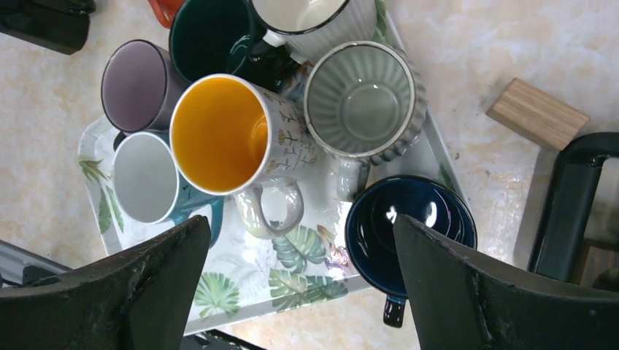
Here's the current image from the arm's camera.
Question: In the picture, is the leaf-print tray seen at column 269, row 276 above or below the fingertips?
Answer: The leaf-print tray seen at column 269, row 276 appears below the fingertips in the picture.

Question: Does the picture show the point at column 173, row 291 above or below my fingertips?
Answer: In the picture, the point at column 173, row 291 is below the fingertips.

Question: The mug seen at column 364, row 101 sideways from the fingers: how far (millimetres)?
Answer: The lateral offset of the mug seen at column 364, row 101 from the gripper fingertips is 57 millimetres to the right.

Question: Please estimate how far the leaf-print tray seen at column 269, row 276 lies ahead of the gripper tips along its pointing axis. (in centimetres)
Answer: Along the tool axis, the leaf-print tray seen at column 269, row 276 sits beyond the tool tip by 6.4 centimetres.

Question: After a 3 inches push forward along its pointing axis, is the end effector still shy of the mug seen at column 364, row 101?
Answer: yep

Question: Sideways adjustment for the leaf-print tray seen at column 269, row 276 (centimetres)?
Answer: The lateral move that lines the hand up with the leaf-print tray seen at column 269, row 276 is 4.1 centimetres to the left.

